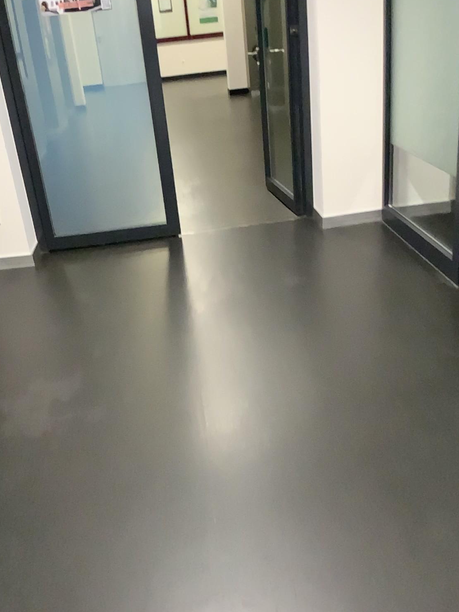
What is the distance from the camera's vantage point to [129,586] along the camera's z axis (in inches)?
70.3

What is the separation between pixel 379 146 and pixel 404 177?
0.91 ft

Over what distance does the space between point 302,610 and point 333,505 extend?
1.27 feet

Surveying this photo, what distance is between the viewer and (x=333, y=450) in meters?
2.24

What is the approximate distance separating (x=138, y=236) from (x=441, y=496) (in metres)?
2.94

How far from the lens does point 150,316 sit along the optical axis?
330 cm

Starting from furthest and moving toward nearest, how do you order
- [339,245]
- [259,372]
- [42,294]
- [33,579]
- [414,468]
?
[339,245] → [42,294] → [259,372] → [414,468] → [33,579]

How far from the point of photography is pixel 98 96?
4.09 metres

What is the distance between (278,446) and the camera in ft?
7.48

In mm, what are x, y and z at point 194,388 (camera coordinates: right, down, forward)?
(-143, 332, 2668)

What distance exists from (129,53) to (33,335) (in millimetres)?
1914

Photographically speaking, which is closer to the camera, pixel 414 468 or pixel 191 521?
pixel 191 521

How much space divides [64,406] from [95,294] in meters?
1.09

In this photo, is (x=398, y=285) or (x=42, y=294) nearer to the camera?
(x=398, y=285)

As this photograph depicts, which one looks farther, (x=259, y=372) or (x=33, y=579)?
(x=259, y=372)

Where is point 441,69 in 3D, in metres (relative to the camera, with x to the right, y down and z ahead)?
(1.24, -1.38, 3.80)

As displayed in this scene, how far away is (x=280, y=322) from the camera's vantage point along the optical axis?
3.12 metres

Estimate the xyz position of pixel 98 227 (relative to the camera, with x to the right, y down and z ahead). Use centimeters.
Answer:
(-89, -54, 443)

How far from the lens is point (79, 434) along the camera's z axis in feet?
8.07

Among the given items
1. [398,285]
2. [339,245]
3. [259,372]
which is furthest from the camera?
[339,245]

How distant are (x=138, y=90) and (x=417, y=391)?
2653mm

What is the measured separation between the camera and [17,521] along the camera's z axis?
206cm

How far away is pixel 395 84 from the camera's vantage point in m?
4.07
